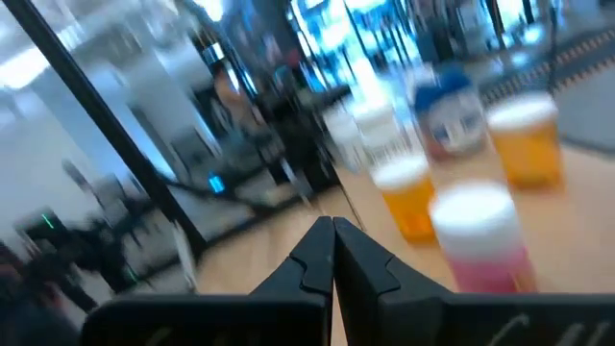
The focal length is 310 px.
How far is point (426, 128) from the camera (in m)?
0.338
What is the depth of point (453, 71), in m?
0.318
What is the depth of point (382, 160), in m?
0.335
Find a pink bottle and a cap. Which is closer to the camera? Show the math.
Pink bottle: at (473, 212), depth ≈ 14.3 cm
Cap: at (400, 173), depth ≈ 23.2 cm
Compare the depths: 14.3 < 23.2
Closer to the camera: pink bottle
